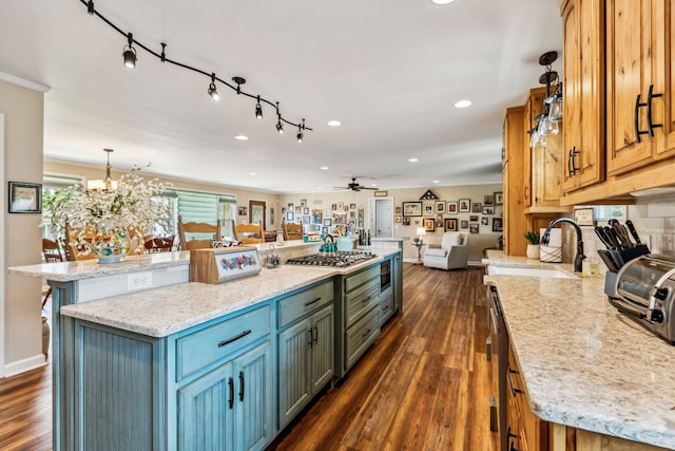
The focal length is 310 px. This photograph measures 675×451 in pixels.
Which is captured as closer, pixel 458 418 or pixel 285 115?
pixel 458 418

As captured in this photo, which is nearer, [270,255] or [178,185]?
[270,255]

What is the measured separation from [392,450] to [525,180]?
2.53 metres

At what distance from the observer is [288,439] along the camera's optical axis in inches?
72.6

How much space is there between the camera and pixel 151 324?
1149 millimetres

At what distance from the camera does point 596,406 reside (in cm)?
59

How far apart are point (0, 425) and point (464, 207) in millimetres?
9187

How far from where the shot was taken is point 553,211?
2660 millimetres

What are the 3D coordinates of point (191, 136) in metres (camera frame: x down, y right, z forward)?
(-1.16, -1.92, 4.12)

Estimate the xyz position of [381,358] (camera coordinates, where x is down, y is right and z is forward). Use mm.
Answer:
(1241, 409, 2930)

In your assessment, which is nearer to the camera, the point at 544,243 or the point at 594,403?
the point at 594,403

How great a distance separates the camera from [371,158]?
555cm

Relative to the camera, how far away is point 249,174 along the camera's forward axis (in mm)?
7191

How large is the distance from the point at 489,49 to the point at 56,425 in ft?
10.4

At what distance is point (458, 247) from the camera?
7840mm

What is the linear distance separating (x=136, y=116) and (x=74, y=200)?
2.14 metres

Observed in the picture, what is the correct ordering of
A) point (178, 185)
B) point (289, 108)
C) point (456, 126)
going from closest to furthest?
point (289, 108), point (456, 126), point (178, 185)

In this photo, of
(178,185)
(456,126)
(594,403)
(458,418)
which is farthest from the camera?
(178,185)

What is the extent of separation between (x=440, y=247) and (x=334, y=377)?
23.4ft

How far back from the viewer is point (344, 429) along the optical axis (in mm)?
1934

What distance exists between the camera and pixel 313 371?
2100 millimetres

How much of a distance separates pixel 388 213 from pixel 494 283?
8324 millimetres

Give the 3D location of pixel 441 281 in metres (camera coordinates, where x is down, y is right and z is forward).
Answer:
(1.17, 2.17, 6.54)
